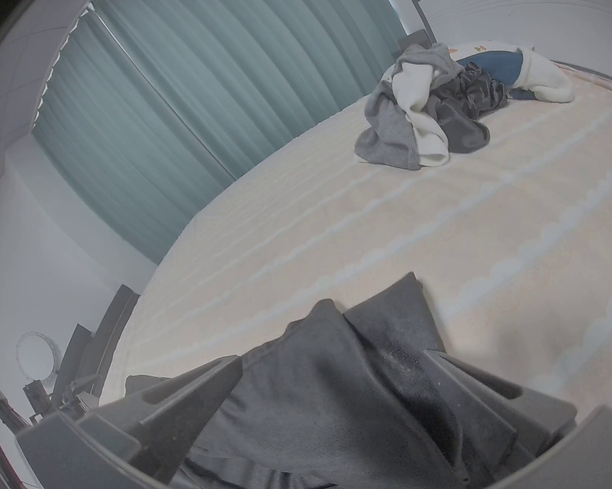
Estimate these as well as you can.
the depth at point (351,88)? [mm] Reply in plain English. Its depth is about 1165 mm.
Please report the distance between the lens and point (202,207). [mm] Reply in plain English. That's 1754 mm.
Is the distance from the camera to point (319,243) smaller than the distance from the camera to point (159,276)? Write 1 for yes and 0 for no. 1
